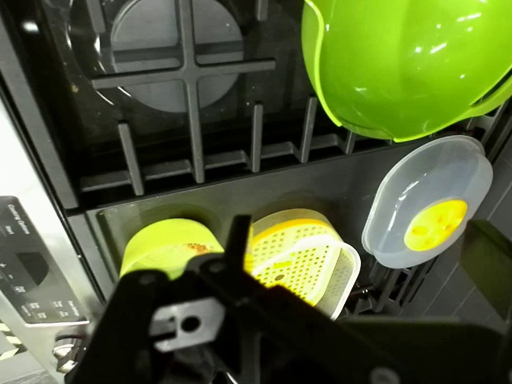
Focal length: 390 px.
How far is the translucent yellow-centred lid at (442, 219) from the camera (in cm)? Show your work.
Physical size ≈ 10.0 cm
Edge pixels: (405, 243), (466, 205)
Size in the image = √((466 - 405)² + (243 - 205)²) = 72 px
Distance = focal length × physical size / size in the image = 390 × 10.0 / 72 = 54.2 cm
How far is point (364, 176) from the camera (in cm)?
50.4
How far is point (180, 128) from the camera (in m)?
0.404
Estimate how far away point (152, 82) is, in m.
0.334
